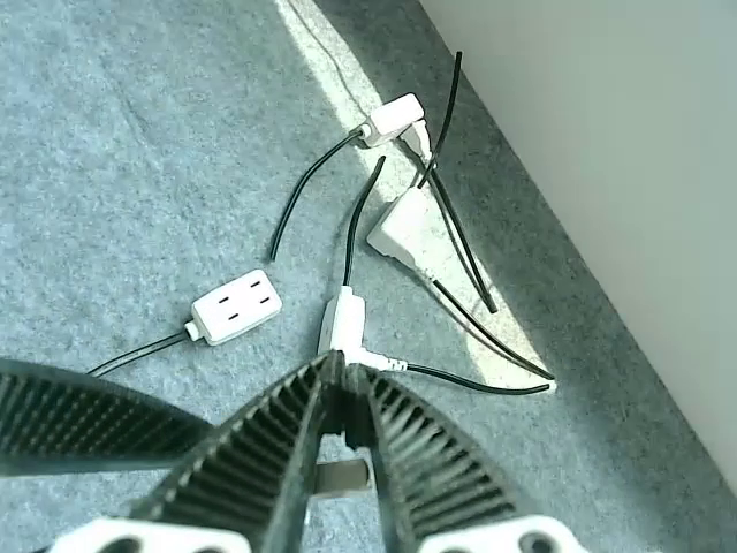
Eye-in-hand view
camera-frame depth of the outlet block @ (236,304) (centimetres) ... 29
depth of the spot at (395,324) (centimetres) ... 34
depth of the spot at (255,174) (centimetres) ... 33
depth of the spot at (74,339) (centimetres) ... 27
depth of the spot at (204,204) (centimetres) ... 31
